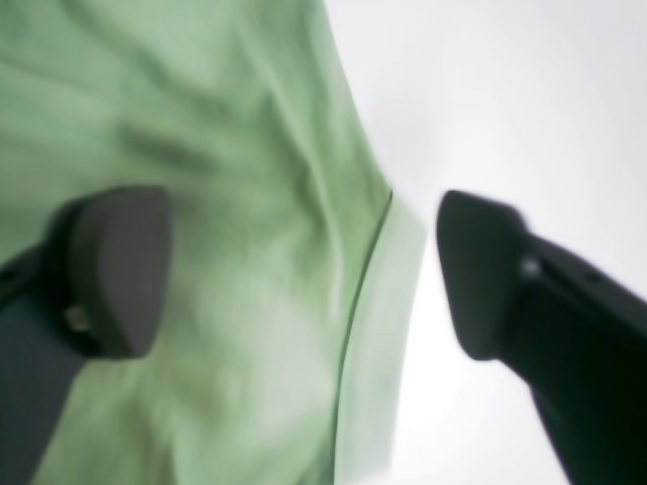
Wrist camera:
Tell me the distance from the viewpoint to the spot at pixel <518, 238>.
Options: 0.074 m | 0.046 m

0.074 m

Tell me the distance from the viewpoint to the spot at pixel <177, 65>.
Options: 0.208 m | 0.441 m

0.208 m

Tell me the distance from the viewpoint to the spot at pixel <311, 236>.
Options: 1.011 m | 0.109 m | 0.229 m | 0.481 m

0.229 m

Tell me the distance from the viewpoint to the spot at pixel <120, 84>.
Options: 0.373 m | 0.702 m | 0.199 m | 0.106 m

0.199 m

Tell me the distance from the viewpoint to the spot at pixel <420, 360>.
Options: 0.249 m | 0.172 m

0.249 m

